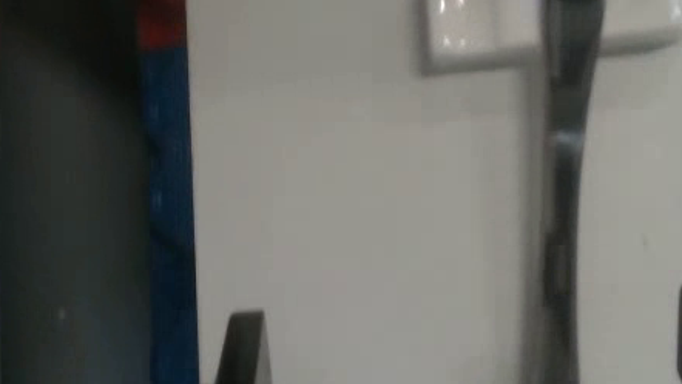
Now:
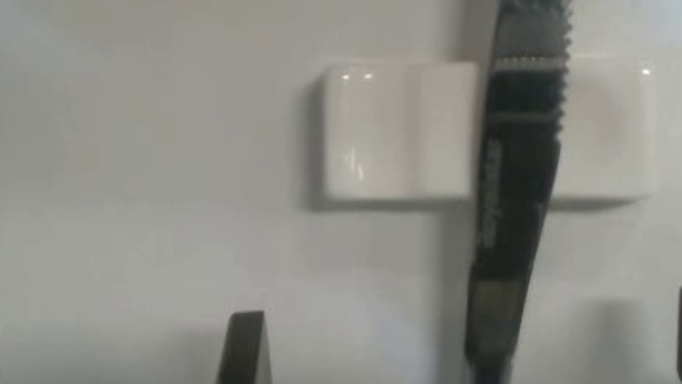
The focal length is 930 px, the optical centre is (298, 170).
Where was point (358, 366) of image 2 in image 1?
[463, 188]
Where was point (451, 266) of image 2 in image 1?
[530, 107]
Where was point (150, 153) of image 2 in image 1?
[299, 46]
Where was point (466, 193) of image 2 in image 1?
[537, 42]
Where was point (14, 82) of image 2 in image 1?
[200, 4]
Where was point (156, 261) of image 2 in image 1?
[307, 124]
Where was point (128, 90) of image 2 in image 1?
[281, 1]
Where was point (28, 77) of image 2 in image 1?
[209, 0]
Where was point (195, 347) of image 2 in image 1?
[339, 184]
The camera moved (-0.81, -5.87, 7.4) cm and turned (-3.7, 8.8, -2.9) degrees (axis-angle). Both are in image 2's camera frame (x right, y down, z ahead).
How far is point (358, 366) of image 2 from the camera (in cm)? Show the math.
Same point in image 1: (463, 188)
Lens distortion: small
Without the rotation = (463, 188) rotated by (3.7, -8.8, 2.9) degrees = (319, 133)
Parallax in y = 133 - 366 = -233 px
Pixels from centre = 133 - 170 = -37 px
Depth = (focal length · move down - pixels from centre · move ahead) / parallax = (930 · (-5.87) - (-37) · 7.4) / (-233) = (-5459.1 - (-273.8)) / (-233) = -5185.3 / (-233) = 22.3 cm
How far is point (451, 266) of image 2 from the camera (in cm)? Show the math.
Same point in image 1: (530, 107)
Lens distortion: small
Without the rotation = (530, 107) rotated by (3.7, -8.8, 2.9) degrees = (388, 57)
Parallax in y = 57 - 266 = -209 px
Pixels from centre = 57 - 170 = -113 px
Depth = (focal length · move down - pixels from centre · move ahead) / parallax = (930 · (-5.87) - (-113) · 7.4) / (-209) = (-5459.1 - (-836.2)) / (-209) = -4622.9 / (-209) = 22.1 cm
